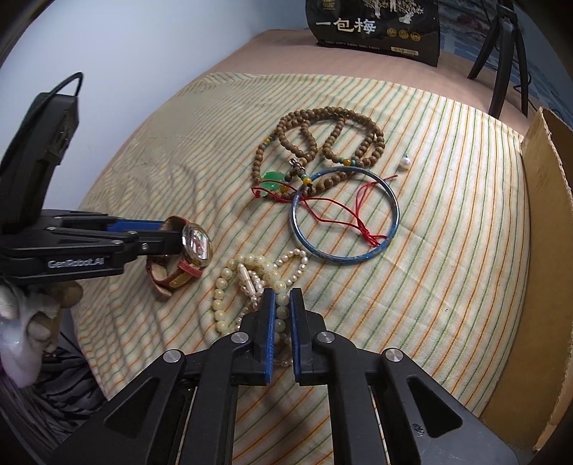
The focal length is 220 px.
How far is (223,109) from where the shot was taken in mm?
243

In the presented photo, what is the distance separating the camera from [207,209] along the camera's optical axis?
0.175 m

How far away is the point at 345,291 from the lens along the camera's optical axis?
0.388ft

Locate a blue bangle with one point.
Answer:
[343,258]

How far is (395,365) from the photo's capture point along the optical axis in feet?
0.184

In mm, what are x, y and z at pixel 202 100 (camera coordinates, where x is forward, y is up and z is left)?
(279, 214, 124)

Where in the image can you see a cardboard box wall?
(544,249)

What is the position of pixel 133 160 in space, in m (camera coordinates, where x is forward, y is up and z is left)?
(0.271, 0.120, 0.232)

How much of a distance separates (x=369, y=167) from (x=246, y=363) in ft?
0.484

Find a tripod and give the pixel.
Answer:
(504,54)

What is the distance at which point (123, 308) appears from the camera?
0.528ft

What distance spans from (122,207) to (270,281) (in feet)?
0.744

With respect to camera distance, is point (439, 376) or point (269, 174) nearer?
point (439, 376)

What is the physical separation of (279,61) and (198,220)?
0.317m

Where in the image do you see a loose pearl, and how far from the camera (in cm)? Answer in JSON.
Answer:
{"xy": [404, 163], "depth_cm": 13.7}

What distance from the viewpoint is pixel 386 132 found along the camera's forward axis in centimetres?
15.9

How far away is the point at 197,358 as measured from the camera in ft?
0.214

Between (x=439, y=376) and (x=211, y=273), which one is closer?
(x=439, y=376)

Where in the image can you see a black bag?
(376, 25)

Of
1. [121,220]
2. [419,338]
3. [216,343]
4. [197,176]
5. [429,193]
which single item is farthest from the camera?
[197,176]

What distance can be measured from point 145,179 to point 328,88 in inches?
9.68

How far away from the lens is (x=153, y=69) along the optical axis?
0.289m

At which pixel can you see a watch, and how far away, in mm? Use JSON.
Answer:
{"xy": [196, 244], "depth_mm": 145}
